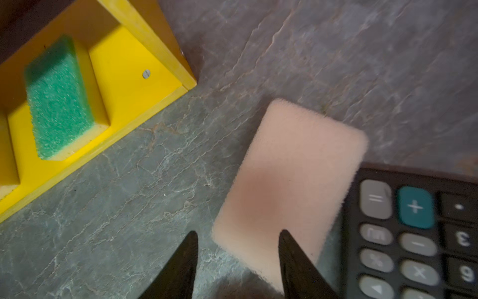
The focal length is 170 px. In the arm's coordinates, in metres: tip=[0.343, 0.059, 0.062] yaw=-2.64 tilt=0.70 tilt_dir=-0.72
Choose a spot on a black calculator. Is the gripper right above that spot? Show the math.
Black calculator: pixel (414, 233)
Spot straight below the gripper: (244, 227)
Offset right in the picture ~ 0.103 m
Offset up in the picture ~ 0.001 m
Picture right, in the arm's axes = (cos(yaw), sin(yaw)) = (cos(-2.64), sin(-2.64)) = (-0.877, -0.481)
Picture up, in the arm's axes = (-sin(yaw), cos(yaw)) = (0.481, -0.877)
Move = offset right * picture right + offset up * picture up = 0.103 * (-0.877, -0.481) + 0.001 * (0.481, -0.877) = (-0.090, -0.050) m
New position = tip + move = (0.343, 0.059) + (-0.090, -0.050) = (0.253, 0.009) m
Length of the move = sqrt((-0.090)**2 + (-0.050)**2) = 0.103 m
Lined up (within 0.02 m)? 0.103 >= 0.02, so no
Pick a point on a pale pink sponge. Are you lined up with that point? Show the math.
Pale pink sponge: pixel (289, 181)
Spot straight below the gripper: (244, 227)
Offset right in the picture ~ 0.033 m
Offset up in the picture ~ 0.031 m
Picture right, in the arm's axes = (cos(yaw), sin(yaw)) = (cos(-2.64), sin(-2.64)) = (-0.877, -0.481)
Picture up, in the arm's axes = (-sin(yaw), cos(yaw)) = (0.481, -0.877)
Move = offset right * picture right + offset up * picture up = 0.033 * (-0.877, -0.481) + 0.031 * (0.481, -0.877) = (-0.014, -0.043) m
New position = tip + move = (0.343, 0.059) + (-0.014, -0.043) = (0.329, 0.016) m
Length of the move = sqrt((-0.014)**2 + (-0.043)**2) = 0.045 m
Lined up (within 0.02 m)? 0.045 >= 0.02, so no
